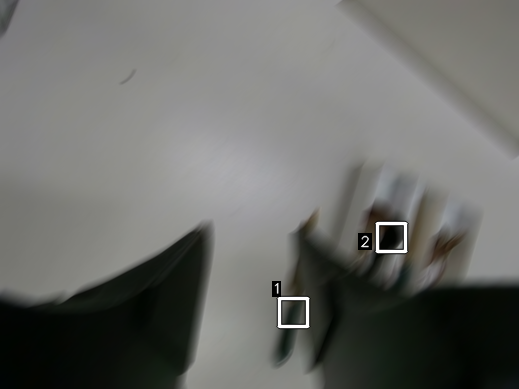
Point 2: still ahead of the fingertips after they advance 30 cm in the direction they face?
No.
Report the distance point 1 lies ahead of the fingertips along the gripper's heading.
6.3 cm from the fingertips.
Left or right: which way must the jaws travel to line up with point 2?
Confirmed: right.
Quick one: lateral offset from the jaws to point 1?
Roughly 4.7 cm right for point 1.
